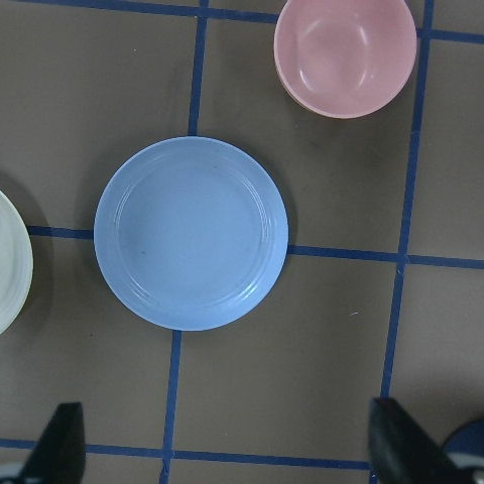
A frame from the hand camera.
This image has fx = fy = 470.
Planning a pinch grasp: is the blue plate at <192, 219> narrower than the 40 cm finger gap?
yep
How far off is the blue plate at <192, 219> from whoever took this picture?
About 50.3 cm from the camera.
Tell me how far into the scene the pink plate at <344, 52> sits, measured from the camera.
Around 48.6 cm.
